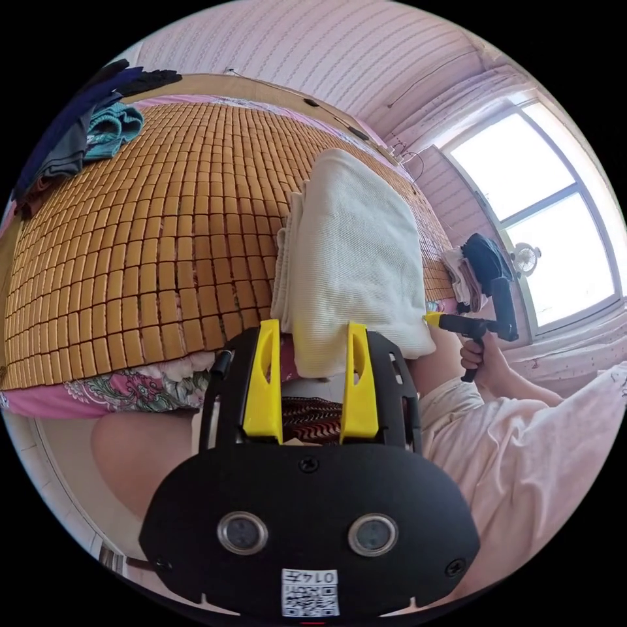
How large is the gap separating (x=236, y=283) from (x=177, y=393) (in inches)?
6.73

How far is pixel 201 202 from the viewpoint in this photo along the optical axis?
0.786 feet

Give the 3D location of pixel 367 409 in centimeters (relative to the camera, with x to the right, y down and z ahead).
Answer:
(2.1, 3.6, 6.7)

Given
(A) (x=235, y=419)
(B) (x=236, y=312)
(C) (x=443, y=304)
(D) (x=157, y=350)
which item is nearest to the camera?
(A) (x=235, y=419)

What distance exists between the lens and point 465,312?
778 mm

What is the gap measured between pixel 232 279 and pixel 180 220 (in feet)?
0.45

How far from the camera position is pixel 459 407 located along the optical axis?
0.968 ft

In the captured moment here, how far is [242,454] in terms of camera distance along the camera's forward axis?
0.05 meters

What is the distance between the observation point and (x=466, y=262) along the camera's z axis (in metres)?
0.69

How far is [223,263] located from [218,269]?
1.2cm

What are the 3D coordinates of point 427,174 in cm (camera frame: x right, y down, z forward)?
(125.8, -164.1, 144.0)

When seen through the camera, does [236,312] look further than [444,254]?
No

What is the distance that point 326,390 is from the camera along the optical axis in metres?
0.95

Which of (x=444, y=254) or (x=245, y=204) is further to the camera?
(x=444, y=254)

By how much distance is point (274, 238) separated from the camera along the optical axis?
0.980 ft

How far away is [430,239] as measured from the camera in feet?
2.62

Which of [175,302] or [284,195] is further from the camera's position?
[284,195]

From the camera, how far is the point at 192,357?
19.5 centimetres

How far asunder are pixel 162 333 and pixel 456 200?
2.35m

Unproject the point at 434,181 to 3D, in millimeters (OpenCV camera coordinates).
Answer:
(1302, -1525, 1419)

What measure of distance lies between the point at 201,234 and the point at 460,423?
1.801 feet

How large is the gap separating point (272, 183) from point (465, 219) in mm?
1990

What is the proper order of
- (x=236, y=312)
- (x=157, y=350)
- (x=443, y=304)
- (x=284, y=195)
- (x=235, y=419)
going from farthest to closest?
(x=443, y=304)
(x=284, y=195)
(x=236, y=312)
(x=157, y=350)
(x=235, y=419)
